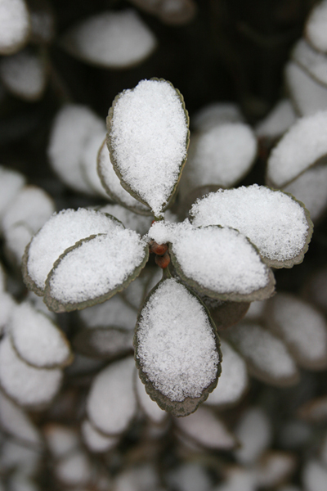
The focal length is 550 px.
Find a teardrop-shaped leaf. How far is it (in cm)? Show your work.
Location: (176, 349)
Edges: (167, 280), (185, 414)
Apparent size = sqrt((185 - 167)^2 + (414 - 280)^2) = 135 px
True size ≈ 3.3 cm
Distance = focal length * true size / apparent size = 550 * 3.3 / 135 = 13.4 cm
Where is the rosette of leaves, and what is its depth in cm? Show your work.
Location: (190, 248)
Edges: (153, 81), (180, 415)
Apparent size = sqrt((180 - 153)^2 + (415 - 81)^2) = 335 px
True size ≈ 8.2 cm
Distance = focal length * true size / apparent size = 550 * 8.2 / 335 = 13.5 cm
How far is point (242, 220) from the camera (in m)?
0.135
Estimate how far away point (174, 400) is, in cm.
13.2
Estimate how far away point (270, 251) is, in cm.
13.2
